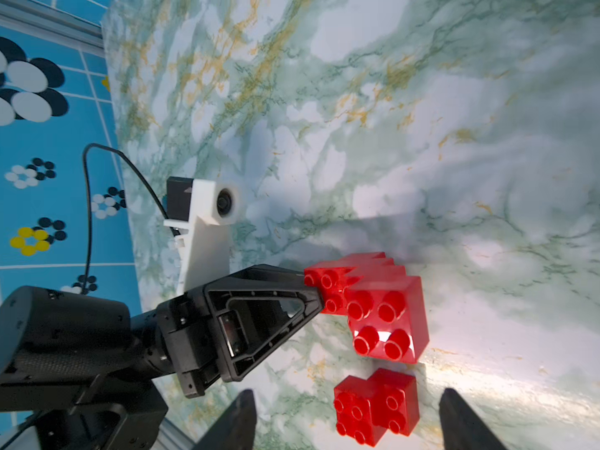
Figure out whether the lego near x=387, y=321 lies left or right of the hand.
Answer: Right.
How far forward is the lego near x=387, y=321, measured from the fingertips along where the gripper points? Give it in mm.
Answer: 38 millimeters.
